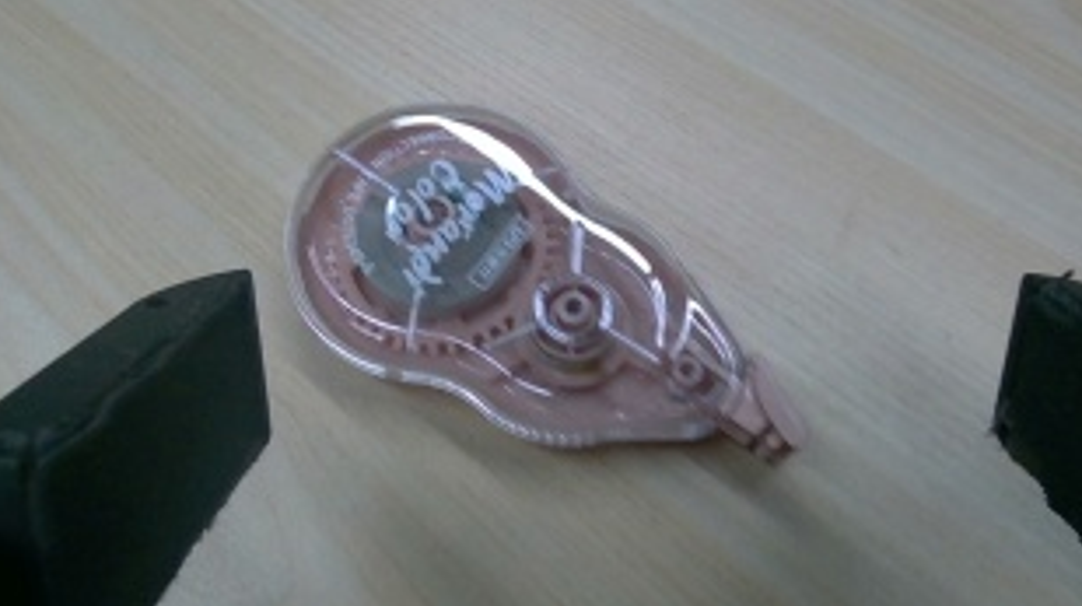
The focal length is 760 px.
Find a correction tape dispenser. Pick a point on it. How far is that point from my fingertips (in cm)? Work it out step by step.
Where the fingertips would meet: at (622, 303), depth ~ 11.2 cm
Correction tape dispenser: at (488, 288), depth ~ 12.8 cm
Forward = object depth - fingertip depth = 12.8 - 11.2 = 1.6 cm
Right of the fingertips ~ -2.1 cm
Down from the fingertips ~ -0.1 cm
Distance = sqrt(forward**2 + right**2 + down**2) = sqrt(1.6**2 + (-2.1)**2 + (-0.1)**2) = 2.6 cm
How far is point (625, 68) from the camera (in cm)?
16.1
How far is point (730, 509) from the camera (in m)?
0.122
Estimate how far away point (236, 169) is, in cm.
15.1
